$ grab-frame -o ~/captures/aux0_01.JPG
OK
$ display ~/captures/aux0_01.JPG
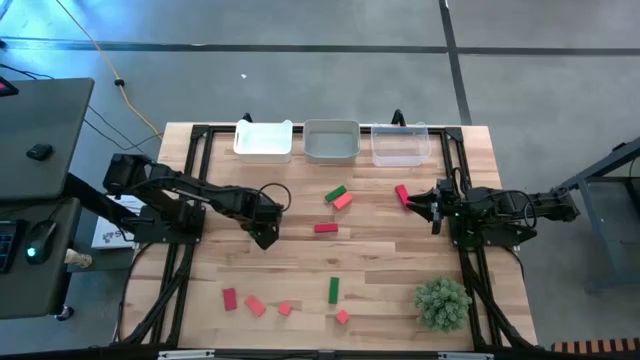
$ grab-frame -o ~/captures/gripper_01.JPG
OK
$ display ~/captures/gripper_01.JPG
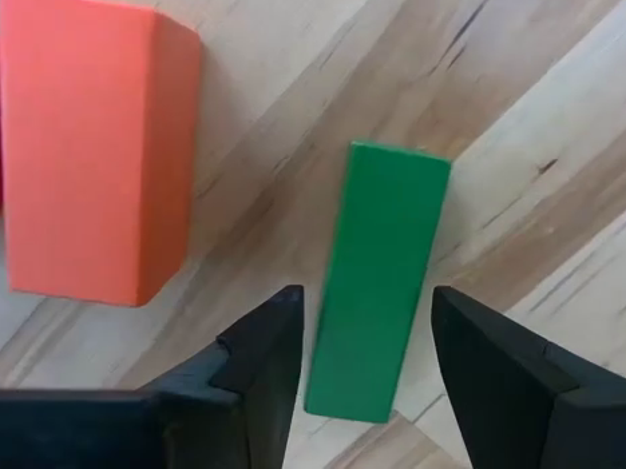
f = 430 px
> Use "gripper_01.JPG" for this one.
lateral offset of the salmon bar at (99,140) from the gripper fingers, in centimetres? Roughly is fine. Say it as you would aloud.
Left five centimetres
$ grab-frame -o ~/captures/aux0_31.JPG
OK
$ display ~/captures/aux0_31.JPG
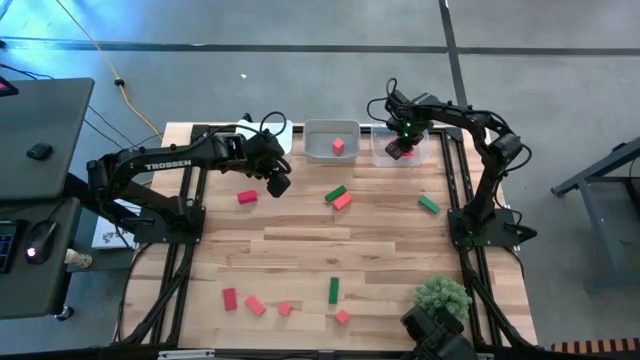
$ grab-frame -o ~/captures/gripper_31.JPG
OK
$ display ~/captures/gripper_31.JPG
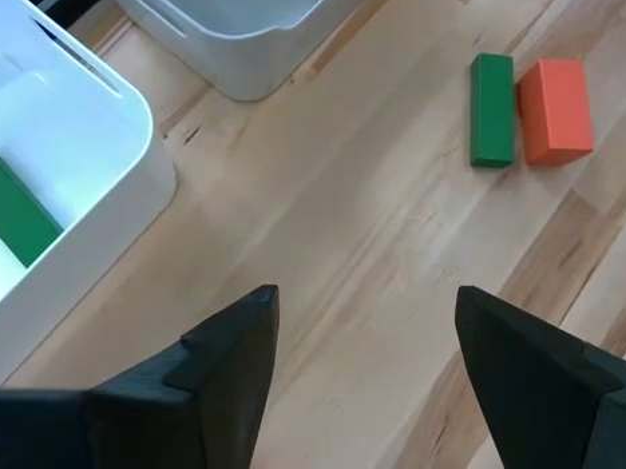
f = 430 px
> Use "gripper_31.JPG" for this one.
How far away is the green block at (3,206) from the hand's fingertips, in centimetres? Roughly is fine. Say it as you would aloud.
Twenty-three centimetres
